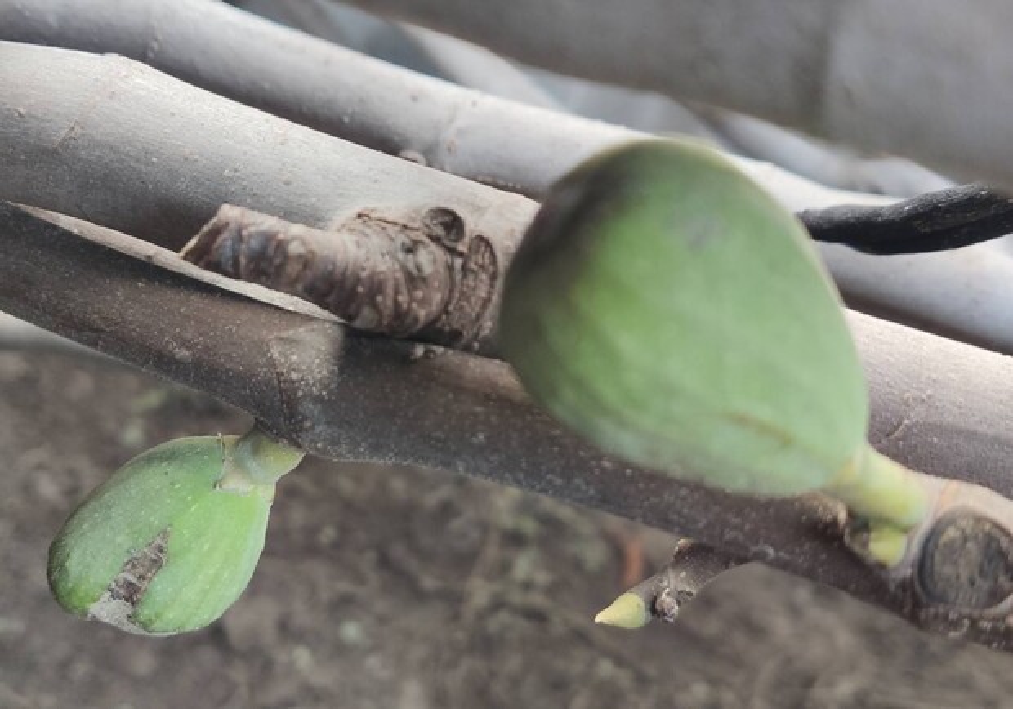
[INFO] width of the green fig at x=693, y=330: 0.03 m
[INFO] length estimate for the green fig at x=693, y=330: 0.06 m
